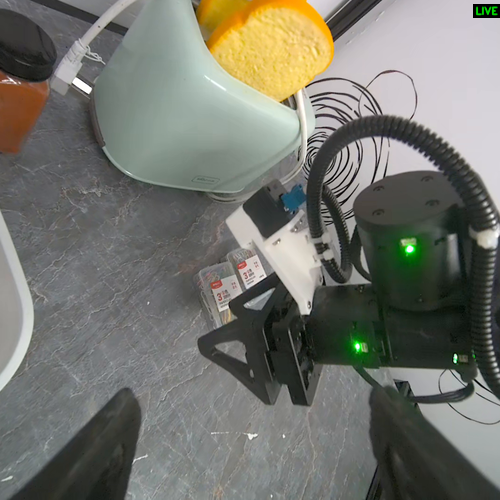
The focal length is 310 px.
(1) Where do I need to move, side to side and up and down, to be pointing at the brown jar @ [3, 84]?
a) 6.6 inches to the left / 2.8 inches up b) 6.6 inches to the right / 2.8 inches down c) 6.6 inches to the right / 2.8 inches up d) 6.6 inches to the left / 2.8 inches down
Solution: a)
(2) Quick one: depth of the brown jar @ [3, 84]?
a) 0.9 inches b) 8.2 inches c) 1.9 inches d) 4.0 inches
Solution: b)
